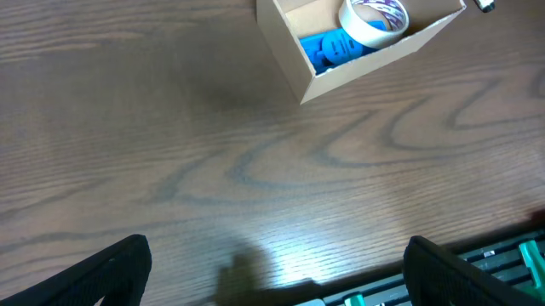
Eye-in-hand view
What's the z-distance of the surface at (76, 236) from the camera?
336 millimeters
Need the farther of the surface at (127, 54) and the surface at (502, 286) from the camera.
the surface at (127, 54)
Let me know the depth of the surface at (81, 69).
362 millimeters
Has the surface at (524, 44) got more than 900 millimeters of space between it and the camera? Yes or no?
no
